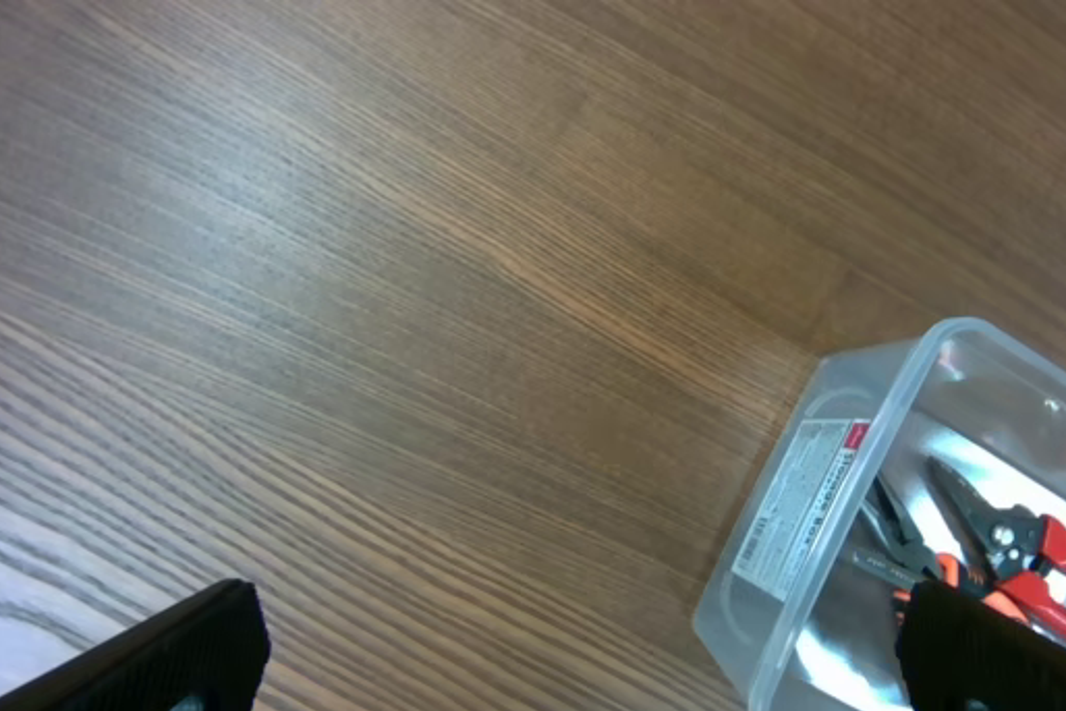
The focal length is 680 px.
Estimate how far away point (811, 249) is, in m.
0.36
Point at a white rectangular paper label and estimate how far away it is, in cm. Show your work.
Position in the image: (824, 444)
Edges: (758, 584), (836, 419)
Apparent size = sqrt((836 - 758)^2 + (584 - 419)^2) = 183 px
Actual size: about 7.8 cm
Distance = focal length * actual size / apparent size = 680 * 7.8 / 183 = 29.0 cm
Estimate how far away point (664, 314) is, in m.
0.34
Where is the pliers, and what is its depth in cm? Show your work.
Position in the image: (1027, 542)
Edges: (1007, 596), (1061, 522)
Apparent size = sqrt((1061 - 1007)^2 + (596 - 522)^2) = 92 px
Actual size: about 5.1 cm
Distance = focal length * actual size / apparent size = 680 * 5.1 / 92 = 37.7 cm
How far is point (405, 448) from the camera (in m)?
0.31
